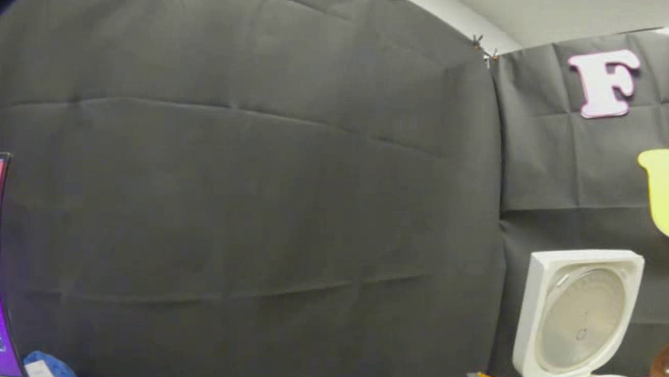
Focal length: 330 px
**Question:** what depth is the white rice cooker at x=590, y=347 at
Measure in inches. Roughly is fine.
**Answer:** It's roughly 14 in from the lens.

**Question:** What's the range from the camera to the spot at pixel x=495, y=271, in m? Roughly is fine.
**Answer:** Roughly 0.99 m from the viewpoint.

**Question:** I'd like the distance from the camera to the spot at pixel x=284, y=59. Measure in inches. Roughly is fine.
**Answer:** Somewhere near 29 in.

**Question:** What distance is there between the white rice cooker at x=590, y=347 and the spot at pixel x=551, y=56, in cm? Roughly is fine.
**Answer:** Approximately 131 cm.

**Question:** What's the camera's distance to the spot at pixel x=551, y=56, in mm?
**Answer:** The spot at pixel x=551, y=56 sits about 1077 mm away.

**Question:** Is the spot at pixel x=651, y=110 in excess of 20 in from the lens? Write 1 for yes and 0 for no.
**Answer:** 1

